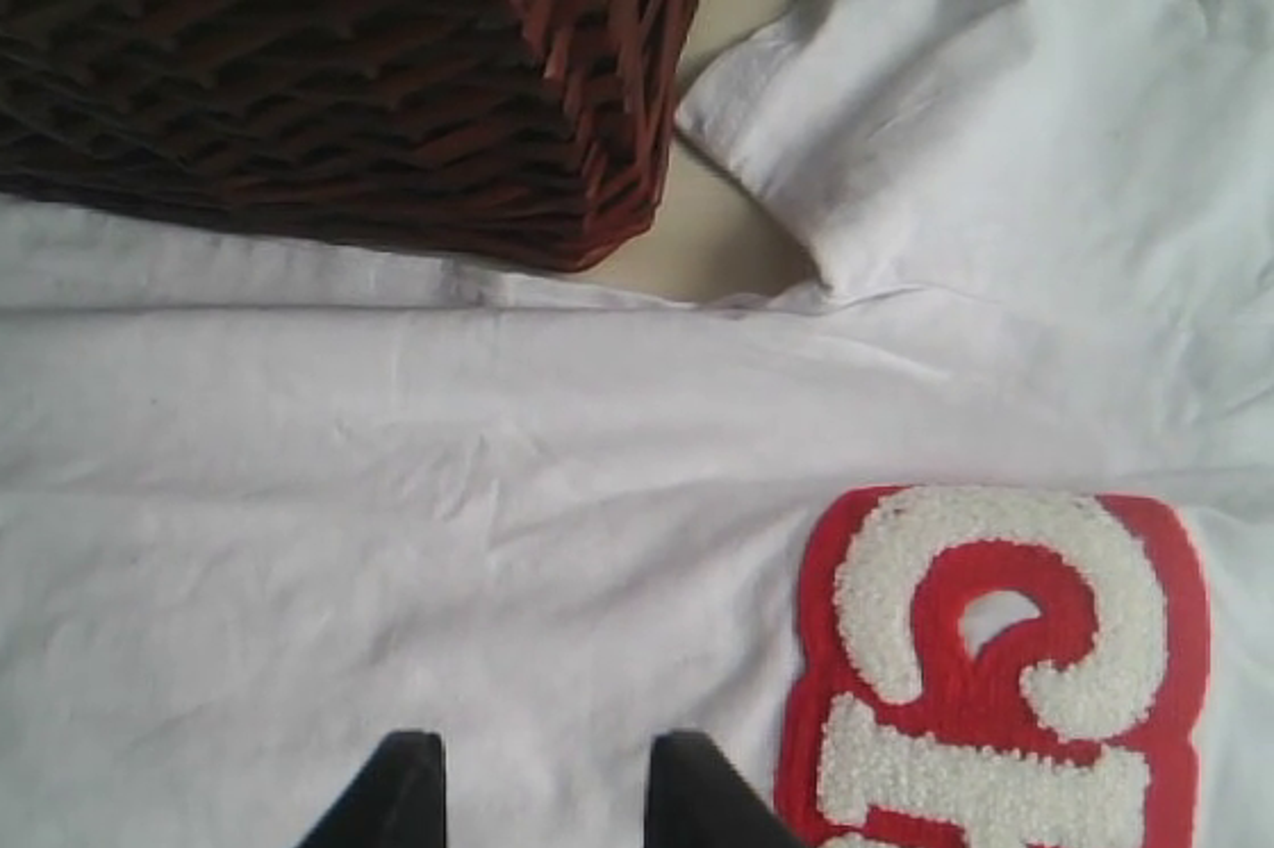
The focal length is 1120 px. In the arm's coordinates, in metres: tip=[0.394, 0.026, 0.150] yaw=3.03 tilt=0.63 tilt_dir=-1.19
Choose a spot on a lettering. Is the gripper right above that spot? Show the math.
Lettering: at (988, 683)
Going straight down, the gripper lands at: (746, 754)
Offset right in the picture ≈ 0.055 m
Offset up in the picture ≈ 0.017 m
Picture right, in the arm's axes = (cos(yaw), sin(yaw)) = (cos(3.03), sin(3.03)) = (-0.994, 0.111)
Picture up, in the arm's axes = (-sin(yaw), cos(yaw)) = (-0.111, -0.994)
Move = offset right × picture right + offset up × picture up = 0.055 × (-0.994, 0.111) + 0.017 × (-0.111, -0.994) = (-0.057, -0.011) m
Target = tip + move = (0.394, 0.026) + (-0.057, -0.011) = (0.337, 0.015) m
Length of the move = √((-0.057)² + (-0.011)²) = 0.058 m
Lined up (within 0.02 m)? 0.058 ≥ 0.02, so no
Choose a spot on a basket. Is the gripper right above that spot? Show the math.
Basket: at (276, 103)
Going straight down, the gripper lands at: (746, 754)
Offset right in the picture ≈ -0.094 m
Offset up in the picture ≈ 0.143 m
Picture right, in the arm's axes = (cos(yaw), sin(yaw)) = (cos(3.03), sin(3.03)) = (-0.994, 0.111)
Picture up, in the arm's axes = (-sin(yaw), cos(yaw)) = (-0.111, -0.994)
Move = offset right × picture right + offset up × picture up = -0.094 × (-0.994, 0.111) + 0.143 × (-0.111, -0.994) = (0.078, -0.153) m
Target = tip + move = (0.394, 0.026) + (0.078, -0.153) = (0.472, -0.127) m
Length of the move = √(0.078² + (-0.153)²) = 0.172 m
Lined up (within 0.02 m)? 0.172 ≥ 0.02, so no
